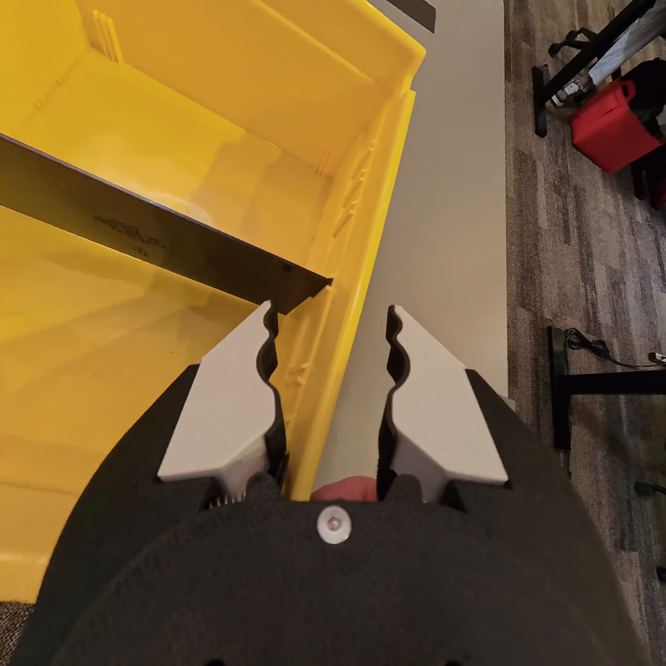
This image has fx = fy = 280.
For the point at (180, 168) versus the point at (626, 545), the deeper object is the point at (626, 545).
The camera's distance to the point at (226, 100) comes out to 202 millimeters.
Between the point at (226, 100) and the point at (626, 545), the distance is 2086 millimeters.
The camera is separated from the point at (574, 248) by 1615 millimeters.
The point at (384, 195) has a depth from the camera of 136 millimeters.
Looking at the point at (313, 317) and the point at (211, 191), what sits nearer the lens is the point at (313, 317).
The point at (313, 317) and the point at (211, 191) are 130 millimeters apart.
